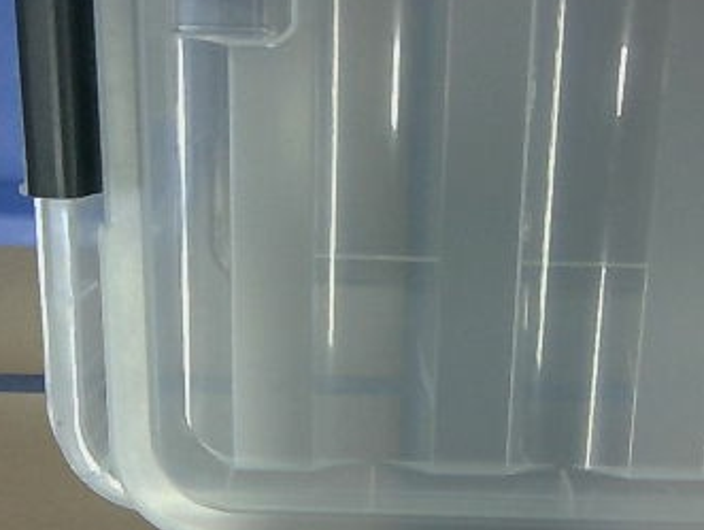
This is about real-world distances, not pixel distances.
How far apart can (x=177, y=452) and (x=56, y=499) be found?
0.223 metres

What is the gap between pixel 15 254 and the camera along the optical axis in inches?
18.19

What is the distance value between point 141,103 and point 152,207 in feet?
0.098

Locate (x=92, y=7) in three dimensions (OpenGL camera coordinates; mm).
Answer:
(-69, 69, -263)

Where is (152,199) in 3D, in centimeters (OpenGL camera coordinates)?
(-5.7, 1.9, -28.2)

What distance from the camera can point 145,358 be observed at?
299mm

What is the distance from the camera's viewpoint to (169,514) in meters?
0.297

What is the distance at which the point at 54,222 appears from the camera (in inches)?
11.01

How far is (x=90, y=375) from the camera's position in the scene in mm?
297

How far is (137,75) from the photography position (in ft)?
0.889

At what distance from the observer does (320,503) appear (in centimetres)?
29.8

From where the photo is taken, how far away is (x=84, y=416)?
298 mm

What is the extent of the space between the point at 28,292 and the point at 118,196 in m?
0.208

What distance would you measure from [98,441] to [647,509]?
16.4 cm

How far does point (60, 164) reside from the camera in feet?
0.884

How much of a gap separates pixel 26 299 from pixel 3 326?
0.019 meters

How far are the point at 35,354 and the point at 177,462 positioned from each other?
200 millimetres

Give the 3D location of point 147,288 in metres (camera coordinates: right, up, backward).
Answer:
(-0.059, -0.007, -0.289)
